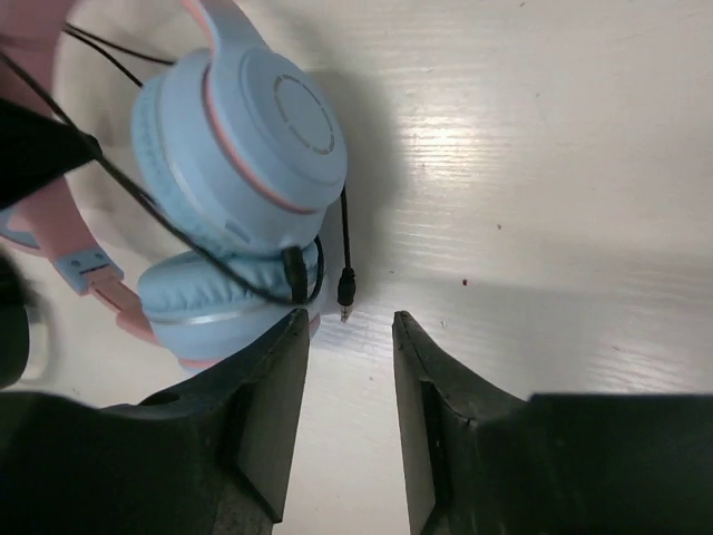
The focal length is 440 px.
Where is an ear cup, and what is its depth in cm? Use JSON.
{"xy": [164, 188], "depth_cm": 15.4}
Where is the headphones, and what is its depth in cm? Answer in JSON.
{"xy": [238, 145], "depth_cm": 14.8}
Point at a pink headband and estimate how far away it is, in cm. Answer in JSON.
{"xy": [72, 244], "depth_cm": 25.0}
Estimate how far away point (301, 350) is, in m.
0.13
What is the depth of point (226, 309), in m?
0.17
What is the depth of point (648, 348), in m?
0.18
